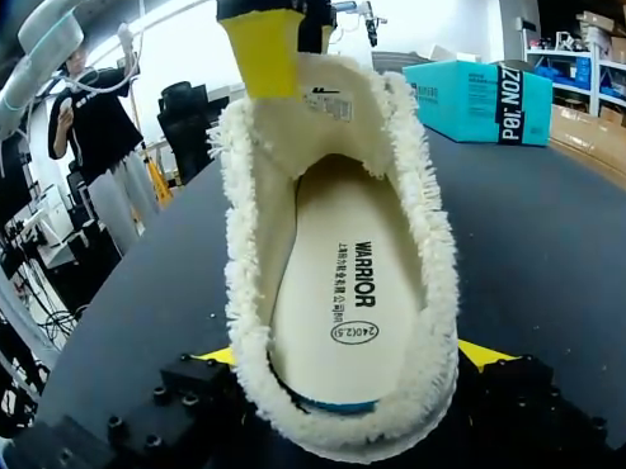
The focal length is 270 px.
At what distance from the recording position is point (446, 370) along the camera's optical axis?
2.41 inches

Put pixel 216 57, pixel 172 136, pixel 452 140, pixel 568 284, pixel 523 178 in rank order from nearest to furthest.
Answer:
pixel 568 284
pixel 523 178
pixel 452 140
pixel 172 136
pixel 216 57

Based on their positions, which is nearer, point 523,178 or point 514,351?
point 514,351

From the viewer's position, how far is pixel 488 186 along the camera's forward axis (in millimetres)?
231

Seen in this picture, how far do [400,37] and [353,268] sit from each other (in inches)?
148.18

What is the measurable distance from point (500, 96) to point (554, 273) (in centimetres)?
38.1

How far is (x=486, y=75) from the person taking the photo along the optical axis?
1.040 ft

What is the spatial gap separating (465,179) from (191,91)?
2.020 metres

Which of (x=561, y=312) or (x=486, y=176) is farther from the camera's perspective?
(x=486, y=176)

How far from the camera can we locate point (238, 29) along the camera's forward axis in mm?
78

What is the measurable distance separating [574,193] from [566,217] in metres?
0.086

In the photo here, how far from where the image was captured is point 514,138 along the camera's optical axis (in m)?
0.366

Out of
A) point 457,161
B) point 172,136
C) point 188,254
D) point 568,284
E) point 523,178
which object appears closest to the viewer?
point 568,284

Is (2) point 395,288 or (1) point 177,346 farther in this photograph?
(1) point 177,346

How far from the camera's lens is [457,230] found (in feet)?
0.582

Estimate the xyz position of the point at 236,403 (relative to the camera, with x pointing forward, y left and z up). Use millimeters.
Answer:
(78, 29, -59)

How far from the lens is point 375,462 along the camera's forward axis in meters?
0.069

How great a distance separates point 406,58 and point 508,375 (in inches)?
136.72

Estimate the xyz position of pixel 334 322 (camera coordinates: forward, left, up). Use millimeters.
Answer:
(83, -6, -28)

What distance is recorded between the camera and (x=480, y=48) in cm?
257.2

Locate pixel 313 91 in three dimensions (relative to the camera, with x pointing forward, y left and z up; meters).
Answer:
(0.119, 0.002, 0.071)

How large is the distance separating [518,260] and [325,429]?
0.159 meters

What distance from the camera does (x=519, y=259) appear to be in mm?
137
